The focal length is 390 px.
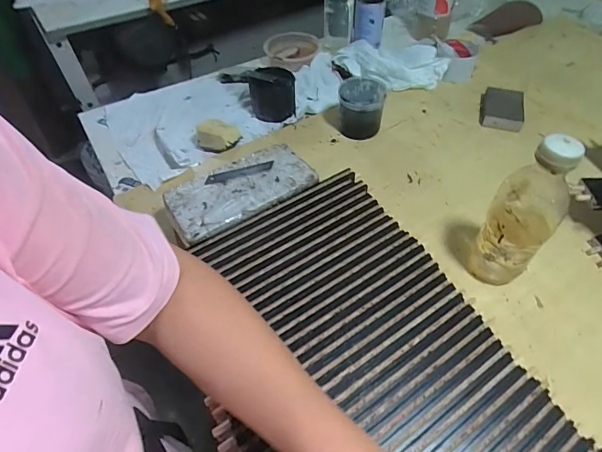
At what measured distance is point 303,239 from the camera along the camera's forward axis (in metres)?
0.51

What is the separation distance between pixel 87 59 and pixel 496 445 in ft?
5.20

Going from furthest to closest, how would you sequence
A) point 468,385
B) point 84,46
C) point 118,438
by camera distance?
point 84,46
point 468,385
point 118,438

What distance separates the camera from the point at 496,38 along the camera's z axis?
96.2 centimetres

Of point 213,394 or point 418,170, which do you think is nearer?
point 213,394

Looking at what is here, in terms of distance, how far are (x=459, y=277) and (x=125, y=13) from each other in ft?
3.49

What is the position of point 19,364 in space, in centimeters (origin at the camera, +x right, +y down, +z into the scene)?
(-13.7, 6.7, 20.0)

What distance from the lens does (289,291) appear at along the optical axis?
0.46 m

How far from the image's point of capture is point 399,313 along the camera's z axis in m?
0.44

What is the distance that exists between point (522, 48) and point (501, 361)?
86.1cm

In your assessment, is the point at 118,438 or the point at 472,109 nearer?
the point at 118,438

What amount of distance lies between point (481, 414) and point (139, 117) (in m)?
0.73

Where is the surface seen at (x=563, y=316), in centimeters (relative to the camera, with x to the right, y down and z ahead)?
(33.6, 11.6, 48.7)

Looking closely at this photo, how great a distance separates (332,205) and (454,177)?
0.25 meters

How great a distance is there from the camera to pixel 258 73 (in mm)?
738

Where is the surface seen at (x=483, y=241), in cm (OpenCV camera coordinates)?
(23.2, 2.0, 48.8)

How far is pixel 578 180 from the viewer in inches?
22.26

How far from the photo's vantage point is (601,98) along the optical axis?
802mm

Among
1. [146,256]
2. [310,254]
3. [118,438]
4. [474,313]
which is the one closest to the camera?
[118,438]

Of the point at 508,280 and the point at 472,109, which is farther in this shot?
the point at 472,109

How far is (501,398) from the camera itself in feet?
1.25

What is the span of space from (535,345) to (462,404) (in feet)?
0.51

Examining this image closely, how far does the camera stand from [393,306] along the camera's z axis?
1.468ft
